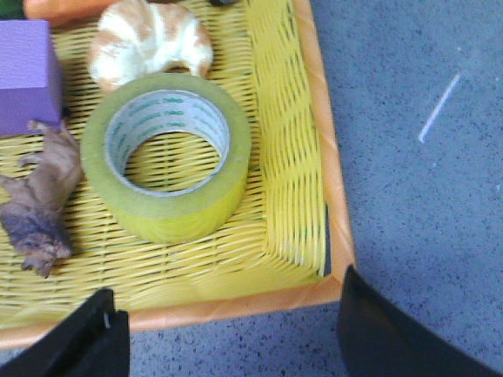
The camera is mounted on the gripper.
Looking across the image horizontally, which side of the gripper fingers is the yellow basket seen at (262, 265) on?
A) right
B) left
A) right
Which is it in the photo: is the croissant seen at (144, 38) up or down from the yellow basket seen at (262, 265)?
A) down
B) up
B) up
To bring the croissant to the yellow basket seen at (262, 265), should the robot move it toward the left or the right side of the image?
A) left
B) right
B) right
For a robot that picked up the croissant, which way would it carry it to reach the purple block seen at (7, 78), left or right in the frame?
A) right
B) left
B) left
